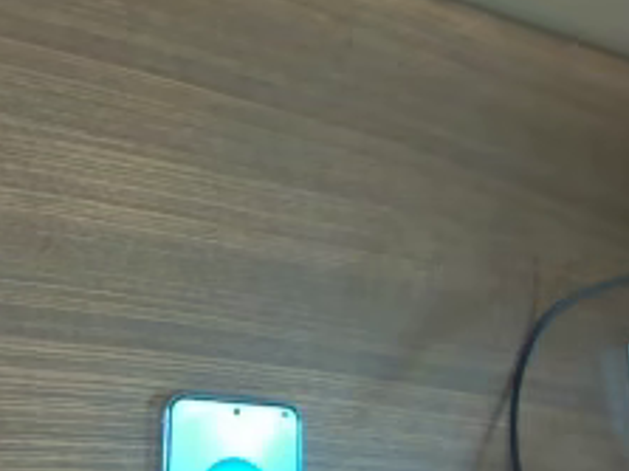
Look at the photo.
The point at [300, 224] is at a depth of 18.7 inches.
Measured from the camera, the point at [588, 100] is 25.0 inches away.
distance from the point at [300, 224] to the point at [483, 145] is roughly 5.8 inches
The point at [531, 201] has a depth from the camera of 22.8 inches.
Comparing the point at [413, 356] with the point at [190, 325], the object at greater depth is the point at [413, 356].
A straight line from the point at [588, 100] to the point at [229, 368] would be 13.0 inches long.
